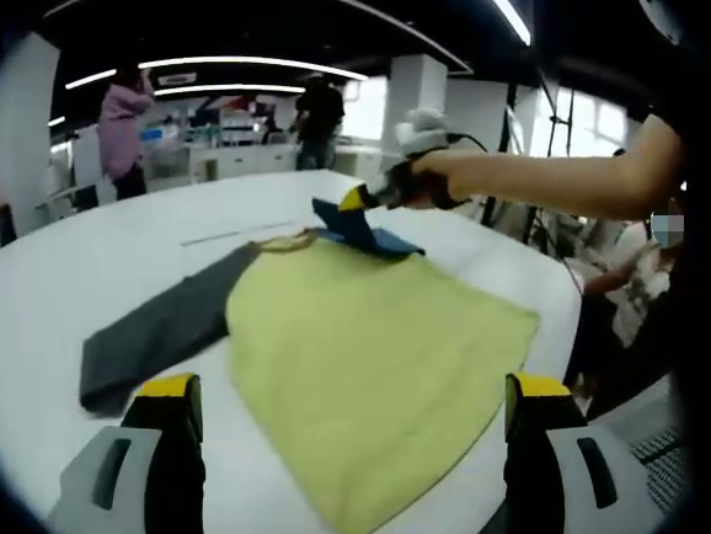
From the camera, how far is the blue sleeve at [365, 233]? In m, please.
Roughly 0.425 m.
Tell me if the surface at [303, 160] is beyond 6 m from the camera.
no
Please estimate how far the surface at [516, 385] lies from the grey sleeve at [162, 329]. In m, please.
About 0.318 m apart.
What distance separates the blue sleeve at [365, 233] from the surface at [258, 229]? In m, please.
Around 0.229 m, point to point.
Depth reading at the grey sleeve at [162, 329]? In m, please.
About 0.231 m from the camera.
Between the surface at [516, 385] and the surface at [470, 361], how much farther out is the latter? In m, please.
Around 0.176 m deeper.
From this vantage point, how far off is the surface at [386, 101]? In m, please.
4.200 m, roughly.
Let me know the depth of the surface at [330, 165]. In m, please.
Its depth is about 2.433 m.
